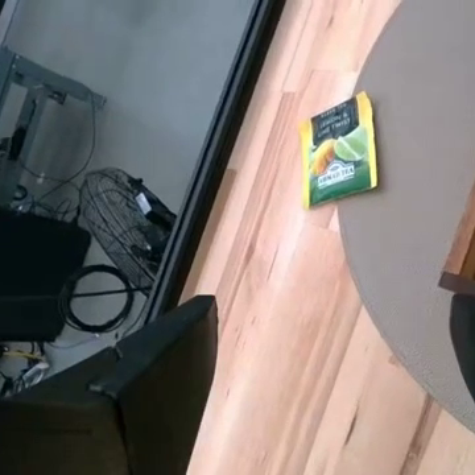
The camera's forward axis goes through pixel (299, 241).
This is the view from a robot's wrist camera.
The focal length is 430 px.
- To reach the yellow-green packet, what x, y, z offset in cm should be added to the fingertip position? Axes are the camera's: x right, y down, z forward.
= 1.9, -10.0, 21.1
